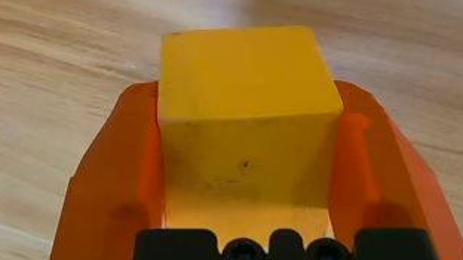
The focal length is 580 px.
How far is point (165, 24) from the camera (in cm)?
21.7
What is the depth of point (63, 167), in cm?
25.2
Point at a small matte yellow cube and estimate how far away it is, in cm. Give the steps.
Location: (247, 103)
Edge pixels: (163, 140), (335, 132)
Size in the image = sqrt((335 - 163)^2 + (140 - 132)^2) = 172 px
True size: about 3.8 cm
Depth = focal length * true size / size in the image = 580 * 3.8 / 172 = 12.8 cm
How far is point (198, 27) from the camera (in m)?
0.21
